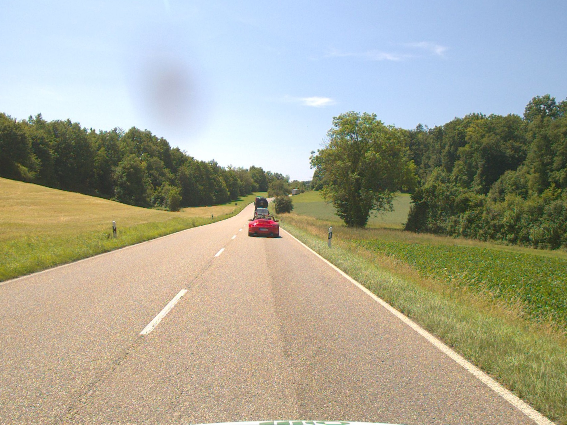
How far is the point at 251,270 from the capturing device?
14.8 metres

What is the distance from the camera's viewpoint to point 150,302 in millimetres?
9478

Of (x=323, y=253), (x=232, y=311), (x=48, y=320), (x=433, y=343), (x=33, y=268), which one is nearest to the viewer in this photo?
(x=433, y=343)

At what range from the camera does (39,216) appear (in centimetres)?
3186

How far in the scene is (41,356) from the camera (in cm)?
597

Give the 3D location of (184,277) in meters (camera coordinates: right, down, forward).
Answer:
(-2.27, 1.41, 13.06)

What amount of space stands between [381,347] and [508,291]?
17303 mm

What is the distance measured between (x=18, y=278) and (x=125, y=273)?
2.36 metres

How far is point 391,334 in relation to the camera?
7328 mm

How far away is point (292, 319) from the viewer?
26.7ft

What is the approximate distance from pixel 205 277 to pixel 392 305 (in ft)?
16.7

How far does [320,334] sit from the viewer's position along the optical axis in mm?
7259

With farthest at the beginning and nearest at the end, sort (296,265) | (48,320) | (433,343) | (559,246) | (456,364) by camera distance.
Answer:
(559,246) → (296,265) → (48,320) → (433,343) → (456,364)

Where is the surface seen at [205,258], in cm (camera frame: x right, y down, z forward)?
(-249, 140, 1816)

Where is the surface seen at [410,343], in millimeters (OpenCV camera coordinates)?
(1519, 1492, 6896)

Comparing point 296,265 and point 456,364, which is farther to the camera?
point 296,265

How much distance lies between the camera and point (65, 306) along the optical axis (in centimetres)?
879

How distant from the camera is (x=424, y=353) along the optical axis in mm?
6350

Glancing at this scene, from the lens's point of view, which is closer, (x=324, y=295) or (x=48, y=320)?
(x=48, y=320)

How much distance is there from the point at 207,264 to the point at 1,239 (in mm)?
6909

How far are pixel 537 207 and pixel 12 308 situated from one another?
81.5m

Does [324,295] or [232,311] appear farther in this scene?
[324,295]

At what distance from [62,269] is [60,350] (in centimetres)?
828
